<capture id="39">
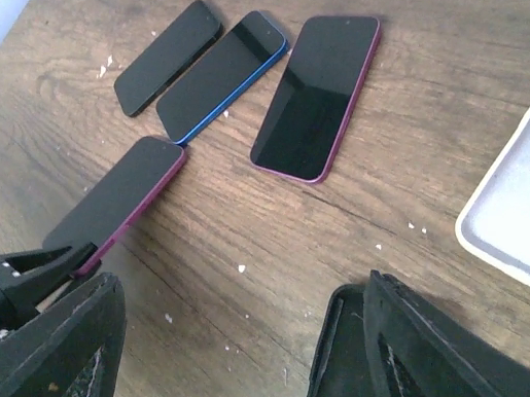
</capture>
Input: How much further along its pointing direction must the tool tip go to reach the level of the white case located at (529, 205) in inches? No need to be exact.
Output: I'd say 5 in.
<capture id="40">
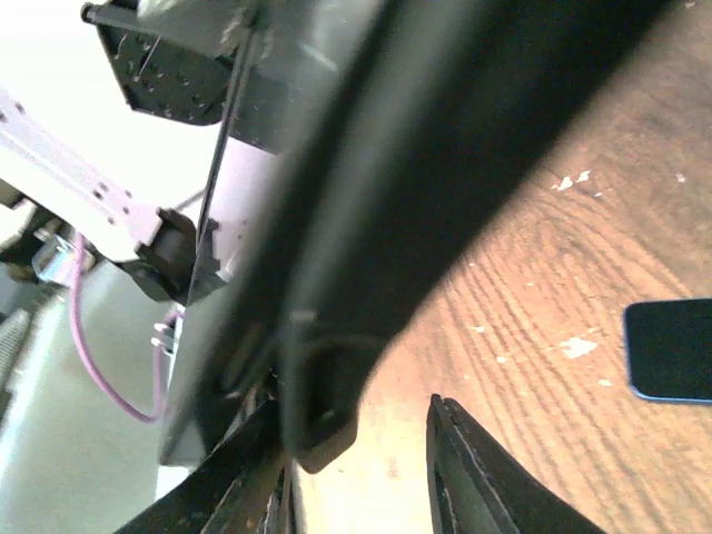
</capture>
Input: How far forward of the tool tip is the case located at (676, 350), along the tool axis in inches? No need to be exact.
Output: The case located at (676, 350): 6 in.
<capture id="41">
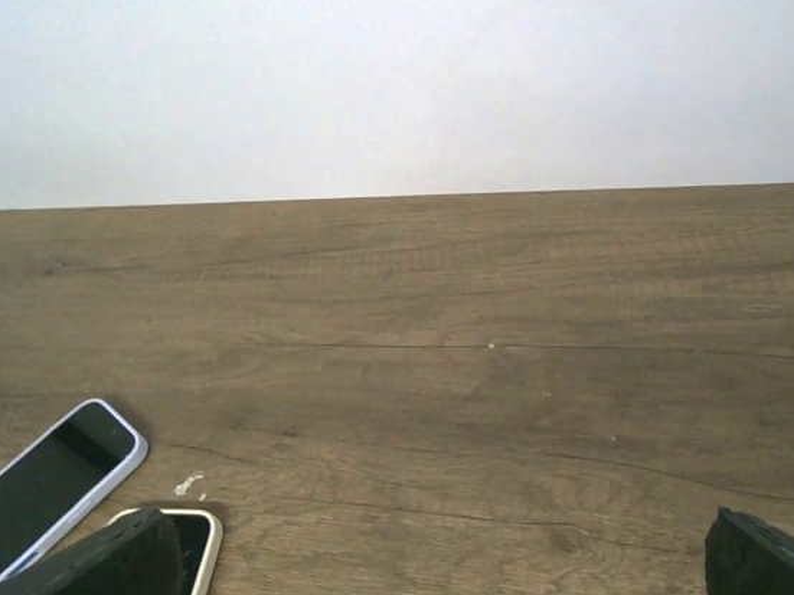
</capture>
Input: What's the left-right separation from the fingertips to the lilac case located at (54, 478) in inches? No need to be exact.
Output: I'd say 10 in left.
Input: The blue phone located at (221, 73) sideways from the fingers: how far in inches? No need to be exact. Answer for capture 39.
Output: Probably 1 in left.
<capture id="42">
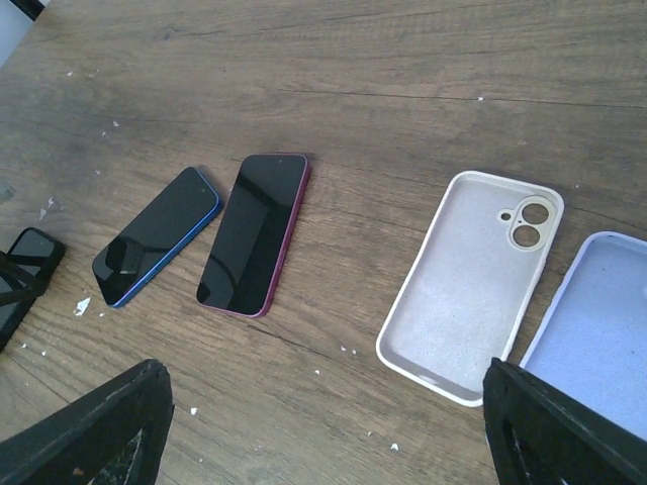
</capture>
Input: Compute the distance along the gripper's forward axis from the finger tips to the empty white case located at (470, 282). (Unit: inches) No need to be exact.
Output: About 6 in, forward only.
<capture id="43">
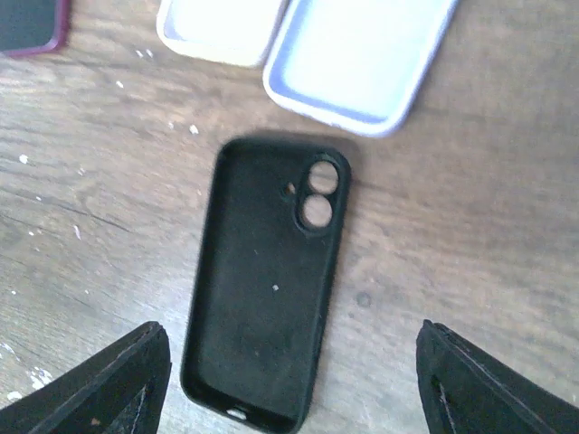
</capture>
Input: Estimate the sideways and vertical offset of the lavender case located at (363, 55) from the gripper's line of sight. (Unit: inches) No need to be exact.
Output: Move 1 in right and 3 in up to align with the lavender case located at (363, 55).
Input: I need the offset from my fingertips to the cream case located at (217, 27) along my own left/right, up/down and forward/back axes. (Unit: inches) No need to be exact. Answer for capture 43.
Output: 2 in left, 3 in up and 6 in forward to reach the cream case located at (217, 27).
